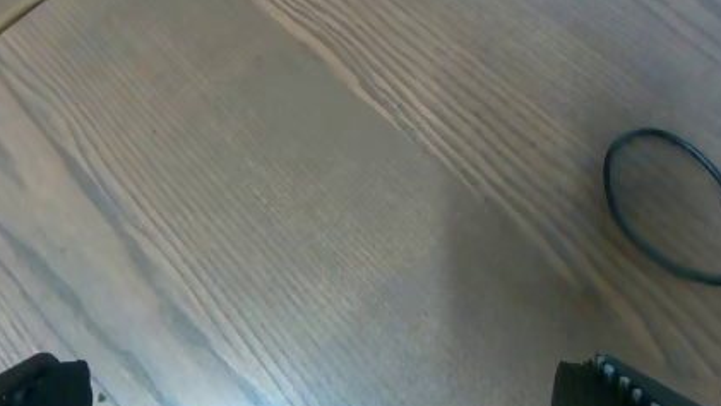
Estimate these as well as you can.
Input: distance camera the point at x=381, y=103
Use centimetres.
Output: Roughly 39.8 cm.
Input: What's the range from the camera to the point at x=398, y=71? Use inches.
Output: Roughly 16.0 in.
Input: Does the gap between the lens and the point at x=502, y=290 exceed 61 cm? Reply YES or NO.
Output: NO.
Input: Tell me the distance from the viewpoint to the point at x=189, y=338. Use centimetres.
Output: Roughly 34.9 cm.
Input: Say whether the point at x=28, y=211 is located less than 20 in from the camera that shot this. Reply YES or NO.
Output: YES.
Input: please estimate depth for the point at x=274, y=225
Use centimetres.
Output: Roughly 37.1 cm.
